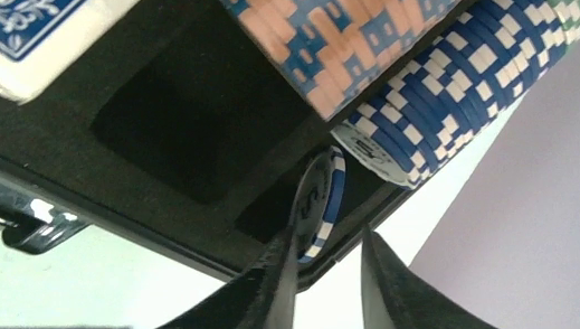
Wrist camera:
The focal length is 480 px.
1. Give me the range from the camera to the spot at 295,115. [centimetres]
12.8 cm
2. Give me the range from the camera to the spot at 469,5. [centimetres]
13.0 cm
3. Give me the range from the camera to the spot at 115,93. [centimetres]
10.6 cm
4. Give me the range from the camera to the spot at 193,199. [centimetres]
12.7 cm
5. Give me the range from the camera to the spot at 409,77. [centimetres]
13.3 cm
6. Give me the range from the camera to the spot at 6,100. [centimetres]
9.0 cm
